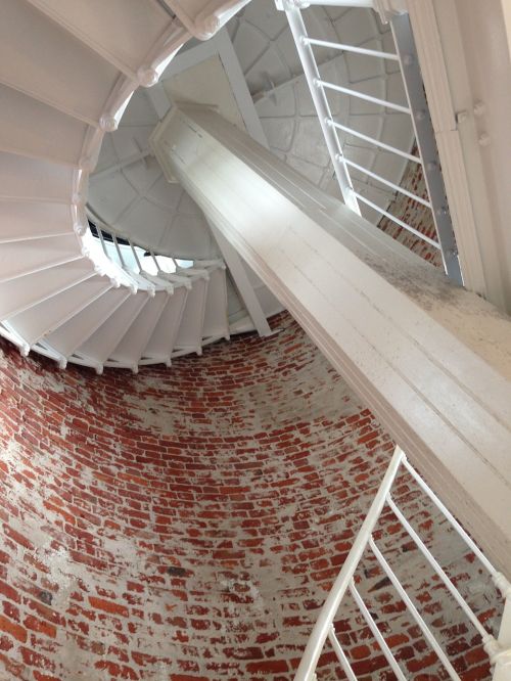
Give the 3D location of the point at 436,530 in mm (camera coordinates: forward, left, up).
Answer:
(4219, -1148, -1199)

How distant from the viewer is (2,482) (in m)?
3.98

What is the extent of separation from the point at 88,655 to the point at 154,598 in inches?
24.9

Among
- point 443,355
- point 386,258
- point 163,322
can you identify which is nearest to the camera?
point 443,355

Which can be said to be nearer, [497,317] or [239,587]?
[497,317]

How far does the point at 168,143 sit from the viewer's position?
4.96m

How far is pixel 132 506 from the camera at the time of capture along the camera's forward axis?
15.2ft

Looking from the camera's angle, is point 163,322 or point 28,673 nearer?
point 28,673

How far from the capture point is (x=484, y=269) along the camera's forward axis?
2252 millimetres

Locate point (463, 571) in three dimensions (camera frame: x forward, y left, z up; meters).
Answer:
(3.91, -1.22, -1.35)

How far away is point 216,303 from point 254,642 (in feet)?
10.3

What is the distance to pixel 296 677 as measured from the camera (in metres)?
3.00

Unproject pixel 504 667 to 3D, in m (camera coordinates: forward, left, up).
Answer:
(2.62, -0.98, -1.28)

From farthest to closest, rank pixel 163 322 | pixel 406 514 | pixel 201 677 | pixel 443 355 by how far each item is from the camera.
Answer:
pixel 163 322, pixel 406 514, pixel 201 677, pixel 443 355

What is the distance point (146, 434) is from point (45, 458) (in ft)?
3.48

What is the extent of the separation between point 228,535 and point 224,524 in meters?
0.11

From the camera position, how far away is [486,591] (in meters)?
3.75

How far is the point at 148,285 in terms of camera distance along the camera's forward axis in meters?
5.41

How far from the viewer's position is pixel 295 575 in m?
4.41

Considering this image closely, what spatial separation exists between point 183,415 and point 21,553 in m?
2.18

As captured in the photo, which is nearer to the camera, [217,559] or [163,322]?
[217,559]

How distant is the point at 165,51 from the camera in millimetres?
3152

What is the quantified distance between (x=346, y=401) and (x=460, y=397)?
3.59 m
